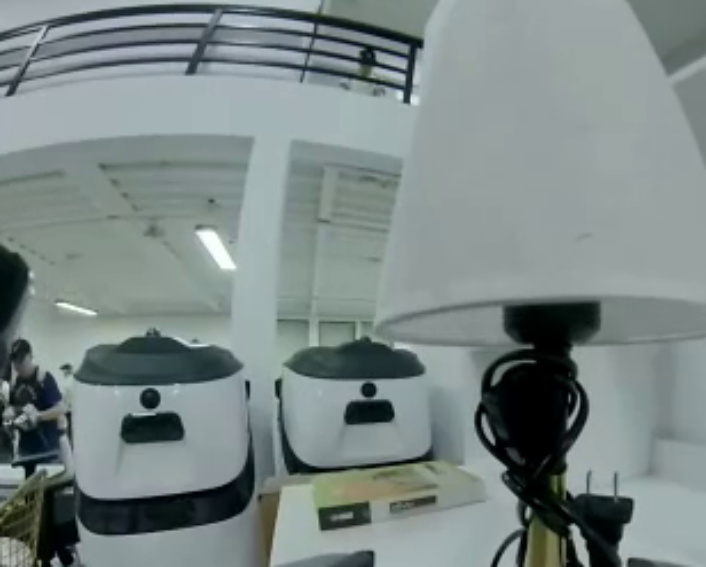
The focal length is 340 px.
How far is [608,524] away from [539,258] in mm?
120

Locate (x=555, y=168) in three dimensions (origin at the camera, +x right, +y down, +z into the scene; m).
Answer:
(0.050, -0.033, 0.082)

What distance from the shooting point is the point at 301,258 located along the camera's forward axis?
4.317m

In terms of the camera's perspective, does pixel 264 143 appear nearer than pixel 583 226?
No

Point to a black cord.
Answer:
(532,421)

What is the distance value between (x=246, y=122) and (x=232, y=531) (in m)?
2.286

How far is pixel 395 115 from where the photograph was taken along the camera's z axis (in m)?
2.571

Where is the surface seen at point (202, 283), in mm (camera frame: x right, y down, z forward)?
(-2093, -59, 5125)

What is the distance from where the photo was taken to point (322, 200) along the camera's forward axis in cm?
335.4

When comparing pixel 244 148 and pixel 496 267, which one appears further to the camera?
pixel 244 148

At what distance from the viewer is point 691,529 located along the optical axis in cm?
18.9

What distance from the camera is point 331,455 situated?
109.1 cm

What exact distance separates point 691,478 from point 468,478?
0.370 metres

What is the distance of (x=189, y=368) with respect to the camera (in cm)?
101.9

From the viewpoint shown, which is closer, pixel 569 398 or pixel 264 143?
pixel 569 398

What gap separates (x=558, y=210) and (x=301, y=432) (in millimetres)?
1206

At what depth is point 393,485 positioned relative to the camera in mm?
456

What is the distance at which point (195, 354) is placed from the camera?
1065mm
